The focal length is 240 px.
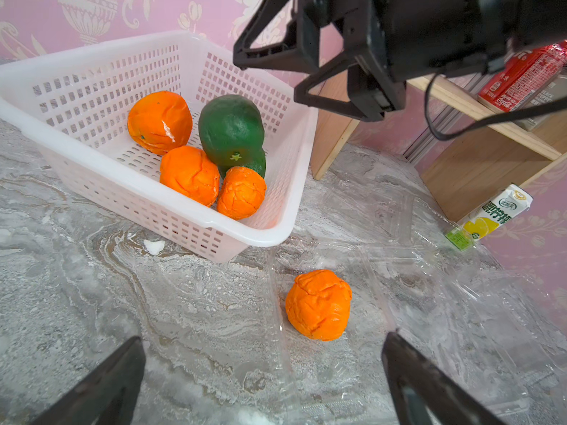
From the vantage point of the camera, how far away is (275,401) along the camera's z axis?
0.711ft

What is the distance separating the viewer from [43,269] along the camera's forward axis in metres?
0.194

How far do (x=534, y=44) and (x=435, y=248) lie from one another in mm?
459

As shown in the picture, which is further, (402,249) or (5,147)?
(402,249)

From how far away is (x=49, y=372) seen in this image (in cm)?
16.1

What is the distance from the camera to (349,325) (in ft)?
0.994

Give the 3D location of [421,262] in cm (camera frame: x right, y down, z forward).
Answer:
(24.6, 8.4, 46.0)

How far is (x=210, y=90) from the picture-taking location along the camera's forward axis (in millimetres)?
428

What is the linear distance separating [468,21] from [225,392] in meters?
0.279

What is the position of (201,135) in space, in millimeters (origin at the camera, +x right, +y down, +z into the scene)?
(-91, -79, 257)

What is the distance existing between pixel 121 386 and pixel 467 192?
72.2 cm

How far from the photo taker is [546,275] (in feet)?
1.956

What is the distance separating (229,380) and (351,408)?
12.4 cm

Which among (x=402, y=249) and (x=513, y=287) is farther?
(x=513, y=287)

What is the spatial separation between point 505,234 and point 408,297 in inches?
18.16

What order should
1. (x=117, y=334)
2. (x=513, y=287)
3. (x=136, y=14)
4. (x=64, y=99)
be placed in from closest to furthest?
(x=117, y=334), (x=64, y=99), (x=136, y=14), (x=513, y=287)

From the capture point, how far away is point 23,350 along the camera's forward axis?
0.527ft

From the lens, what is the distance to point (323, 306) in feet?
0.762

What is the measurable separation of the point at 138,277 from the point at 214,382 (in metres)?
0.114

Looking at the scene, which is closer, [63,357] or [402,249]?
[63,357]

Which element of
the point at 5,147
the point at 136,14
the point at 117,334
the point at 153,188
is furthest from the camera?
the point at 136,14

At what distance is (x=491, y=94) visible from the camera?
0.463m

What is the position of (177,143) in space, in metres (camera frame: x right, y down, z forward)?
(-0.140, -0.086, 0.306)
